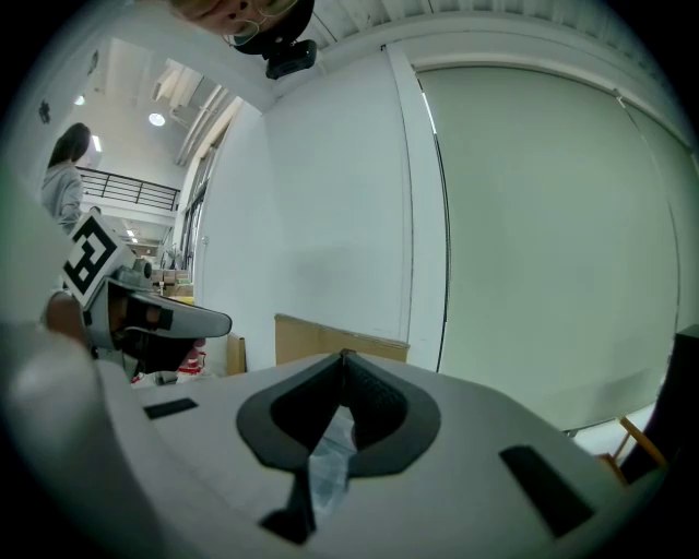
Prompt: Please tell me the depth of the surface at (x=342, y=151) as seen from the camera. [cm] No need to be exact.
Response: 62 cm

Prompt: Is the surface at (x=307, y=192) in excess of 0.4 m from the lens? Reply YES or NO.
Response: YES

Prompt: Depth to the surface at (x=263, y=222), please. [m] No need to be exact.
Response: 0.83 m

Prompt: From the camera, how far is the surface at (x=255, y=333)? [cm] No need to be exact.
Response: 83 cm

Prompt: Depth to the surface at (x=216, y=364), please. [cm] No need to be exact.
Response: 85 cm

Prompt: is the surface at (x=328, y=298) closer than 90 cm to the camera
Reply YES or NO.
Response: YES

